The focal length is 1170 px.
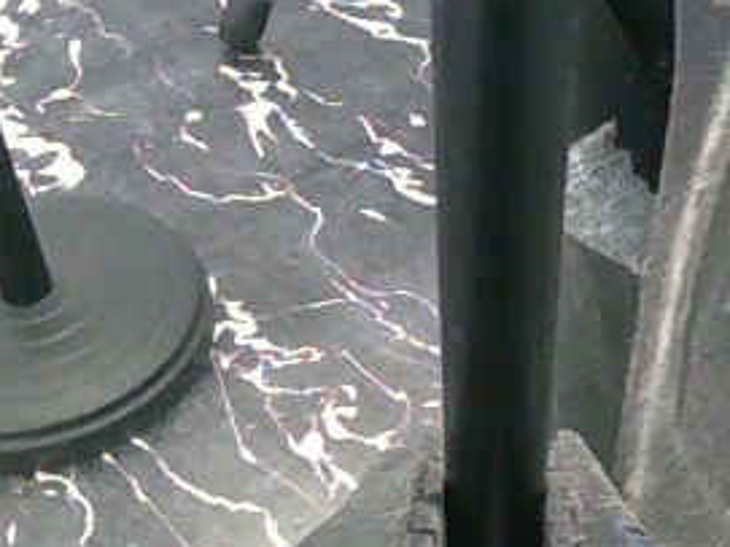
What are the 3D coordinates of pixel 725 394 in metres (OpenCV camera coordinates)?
(0.046, 0.015, 0.144)

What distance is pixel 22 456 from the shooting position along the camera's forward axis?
1.180 feet

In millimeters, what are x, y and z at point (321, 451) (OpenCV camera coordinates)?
(-12, 55, 364)

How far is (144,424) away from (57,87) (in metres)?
0.191

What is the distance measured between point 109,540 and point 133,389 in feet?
0.154

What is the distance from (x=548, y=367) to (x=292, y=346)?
11.87 inches

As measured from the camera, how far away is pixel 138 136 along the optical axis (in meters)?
0.479

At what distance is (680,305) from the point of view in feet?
0.467

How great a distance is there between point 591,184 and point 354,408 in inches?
7.94

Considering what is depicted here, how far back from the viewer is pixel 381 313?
40.5cm

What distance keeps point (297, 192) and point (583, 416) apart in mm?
291

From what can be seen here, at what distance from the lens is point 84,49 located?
524 millimetres

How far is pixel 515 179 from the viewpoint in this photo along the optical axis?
0.083 meters

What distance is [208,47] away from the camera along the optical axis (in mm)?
522

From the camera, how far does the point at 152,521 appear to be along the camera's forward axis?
1.146 feet

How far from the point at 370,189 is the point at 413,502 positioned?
1.129 feet

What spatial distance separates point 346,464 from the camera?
14.18 inches

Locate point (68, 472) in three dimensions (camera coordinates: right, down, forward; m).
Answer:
(-0.088, 0.061, 0.364)
